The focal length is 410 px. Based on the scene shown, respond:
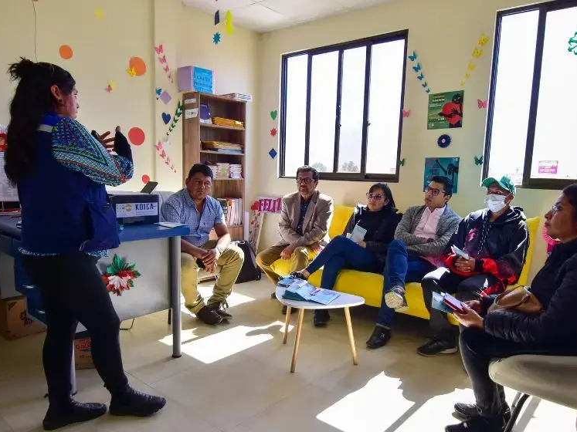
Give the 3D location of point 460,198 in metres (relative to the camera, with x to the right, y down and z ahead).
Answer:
(1.48, -0.15, 3.53)

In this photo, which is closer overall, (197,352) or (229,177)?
(197,352)

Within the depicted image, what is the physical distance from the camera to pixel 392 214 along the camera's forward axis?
3.41m

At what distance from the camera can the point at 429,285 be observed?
2.64m

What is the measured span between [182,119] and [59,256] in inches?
115

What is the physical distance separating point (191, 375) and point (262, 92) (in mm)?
3596

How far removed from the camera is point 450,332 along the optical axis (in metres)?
2.59

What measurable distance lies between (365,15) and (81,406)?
3930mm

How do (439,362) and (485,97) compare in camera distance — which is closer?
(439,362)

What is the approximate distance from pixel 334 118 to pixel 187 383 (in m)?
3.15

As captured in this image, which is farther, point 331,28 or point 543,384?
point 331,28

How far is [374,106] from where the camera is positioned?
4119mm

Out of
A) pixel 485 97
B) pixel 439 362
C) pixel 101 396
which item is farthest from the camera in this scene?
pixel 485 97

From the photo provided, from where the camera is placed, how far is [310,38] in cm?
449

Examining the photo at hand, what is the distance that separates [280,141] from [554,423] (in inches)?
148

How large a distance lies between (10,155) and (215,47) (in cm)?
340

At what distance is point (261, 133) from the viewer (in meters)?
5.02

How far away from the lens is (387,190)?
3.45 meters

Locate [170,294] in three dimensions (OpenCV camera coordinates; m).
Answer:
(-0.68, 0.45, 2.39)

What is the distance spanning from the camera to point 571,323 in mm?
1339

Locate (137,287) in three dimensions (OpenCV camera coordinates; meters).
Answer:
(-0.81, 0.38, 2.23)

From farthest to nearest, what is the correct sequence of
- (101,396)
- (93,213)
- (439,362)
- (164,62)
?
(164,62) > (439,362) > (101,396) > (93,213)

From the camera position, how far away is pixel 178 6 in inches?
161
